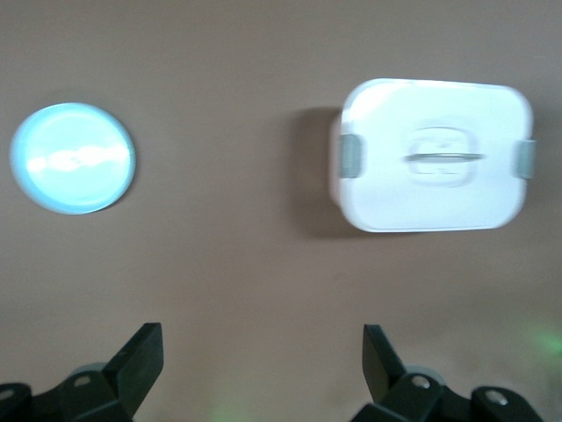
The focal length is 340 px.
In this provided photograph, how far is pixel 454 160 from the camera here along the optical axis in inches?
21.61

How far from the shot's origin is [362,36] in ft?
2.124

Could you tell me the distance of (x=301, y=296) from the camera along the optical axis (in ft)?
2.291

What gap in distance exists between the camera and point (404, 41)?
663 mm

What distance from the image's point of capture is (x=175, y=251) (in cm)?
64.0

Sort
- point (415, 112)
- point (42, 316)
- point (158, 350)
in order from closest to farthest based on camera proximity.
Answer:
point (158, 350) < point (415, 112) < point (42, 316)

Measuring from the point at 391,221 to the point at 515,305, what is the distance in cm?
49.9

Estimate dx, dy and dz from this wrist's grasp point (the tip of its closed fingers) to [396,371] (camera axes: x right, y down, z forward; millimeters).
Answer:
(49, -9, -49)

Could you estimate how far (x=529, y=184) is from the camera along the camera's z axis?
0.760m

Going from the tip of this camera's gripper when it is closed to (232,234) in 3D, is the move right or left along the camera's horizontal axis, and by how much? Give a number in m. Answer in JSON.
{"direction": "left", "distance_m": 0.089}

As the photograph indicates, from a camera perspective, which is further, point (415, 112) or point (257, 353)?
point (257, 353)

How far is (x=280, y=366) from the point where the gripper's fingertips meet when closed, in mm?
603

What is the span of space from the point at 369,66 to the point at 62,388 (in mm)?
693

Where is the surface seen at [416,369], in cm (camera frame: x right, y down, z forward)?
(30.3, 35.3, 77.2)

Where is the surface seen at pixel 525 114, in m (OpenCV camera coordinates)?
(0.404, -0.167, 0.564)

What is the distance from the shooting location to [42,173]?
22.56 inches

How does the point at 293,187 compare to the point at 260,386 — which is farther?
the point at 260,386

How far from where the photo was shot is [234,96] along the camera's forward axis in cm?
62.1

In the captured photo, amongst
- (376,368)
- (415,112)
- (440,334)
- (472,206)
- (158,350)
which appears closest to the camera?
(376,368)

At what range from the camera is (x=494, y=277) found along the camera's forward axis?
777 millimetres

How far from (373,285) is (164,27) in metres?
0.634

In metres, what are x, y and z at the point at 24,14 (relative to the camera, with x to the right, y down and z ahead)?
(-0.418, -0.322, 0.546)

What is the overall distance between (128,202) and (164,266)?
135 mm

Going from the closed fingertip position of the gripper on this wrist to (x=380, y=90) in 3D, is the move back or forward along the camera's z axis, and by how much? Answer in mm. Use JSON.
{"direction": "forward", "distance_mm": 346}

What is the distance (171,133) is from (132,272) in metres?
0.268

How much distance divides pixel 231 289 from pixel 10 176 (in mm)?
430
